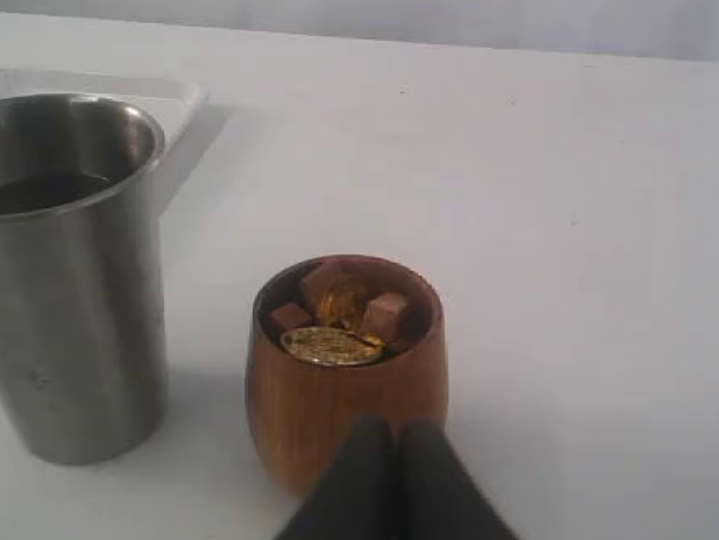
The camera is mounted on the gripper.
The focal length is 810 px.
For this image, determine the depth of the spot at pixel <266, 276>. Answer in m. Just the number. 0.438
What is the distance between the camera and the spot at pixel <199, 342> in m? Just the number. 0.392
Looking at this photo, would you say the spot at pixel <54, 137> is nearer to the camera than the spot at pixel <286, 76>? Yes or no? Yes
